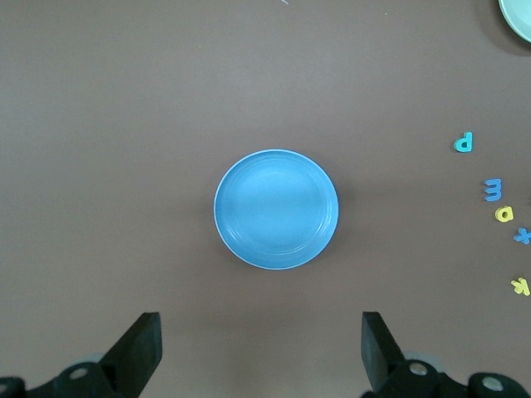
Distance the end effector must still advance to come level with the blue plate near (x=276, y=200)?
around 0.40 metres
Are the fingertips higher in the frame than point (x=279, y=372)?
yes
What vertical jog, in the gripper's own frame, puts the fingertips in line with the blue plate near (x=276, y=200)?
up: 0.01 metres
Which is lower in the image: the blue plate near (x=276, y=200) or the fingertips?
the fingertips
